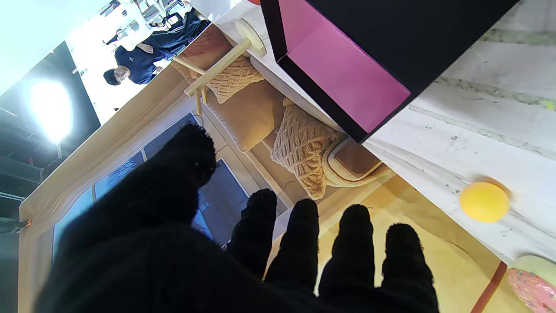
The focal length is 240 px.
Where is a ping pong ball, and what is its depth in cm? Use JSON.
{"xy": [483, 202], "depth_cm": 23.4}
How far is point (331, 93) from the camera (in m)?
0.242
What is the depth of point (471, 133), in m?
0.213
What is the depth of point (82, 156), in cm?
94.7
